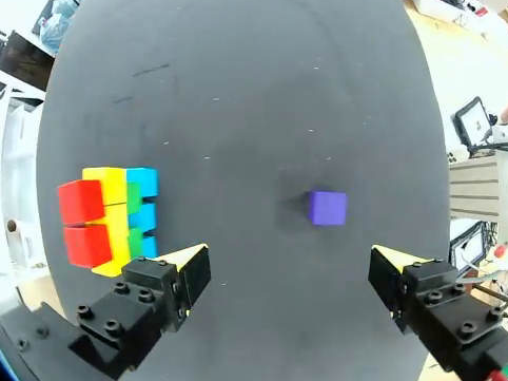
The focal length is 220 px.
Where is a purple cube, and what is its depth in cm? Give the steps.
Position in the image: (328, 205)
Endpoints: (309, 208), (346, 208)
Size in pixels = 346 - 309 = 37 px
Physical size ≈ 3.4 cm
Distance from the camera = focal length · physical size / size in pixels = 220 · 3.4 / 37 = 20.2 cm
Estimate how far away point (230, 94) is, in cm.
23.2
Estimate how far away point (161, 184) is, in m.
0.22
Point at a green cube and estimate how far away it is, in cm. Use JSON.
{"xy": [134, 199], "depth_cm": 17.5}
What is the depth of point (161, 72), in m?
0.23
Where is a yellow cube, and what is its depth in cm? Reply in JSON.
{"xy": [113, 177], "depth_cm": 14.3}
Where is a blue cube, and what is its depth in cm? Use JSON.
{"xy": [145, 177], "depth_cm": 20.0}
